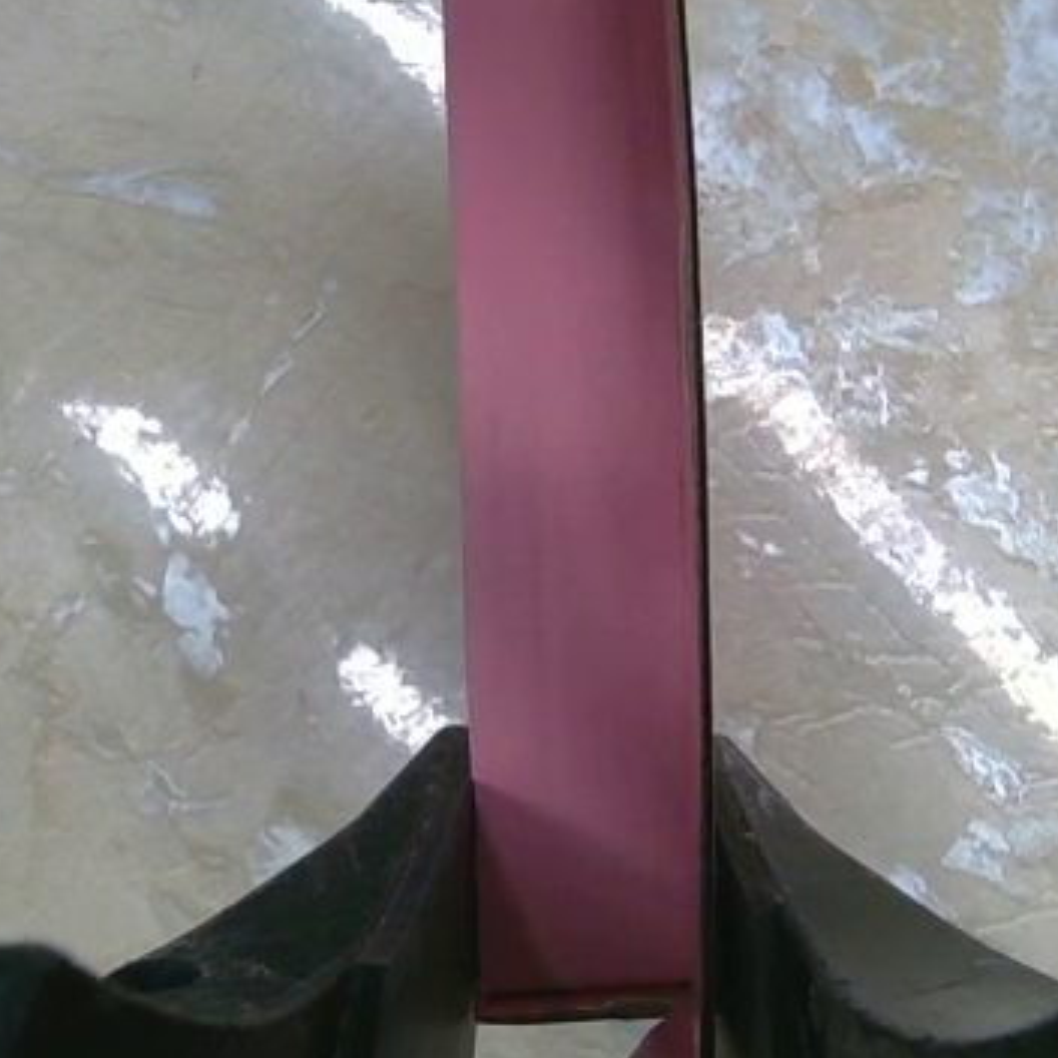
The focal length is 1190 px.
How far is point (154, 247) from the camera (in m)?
0.20
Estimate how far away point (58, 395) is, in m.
0.20
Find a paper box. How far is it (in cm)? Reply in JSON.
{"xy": [578, 473], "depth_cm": 12.1}
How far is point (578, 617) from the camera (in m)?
0.12
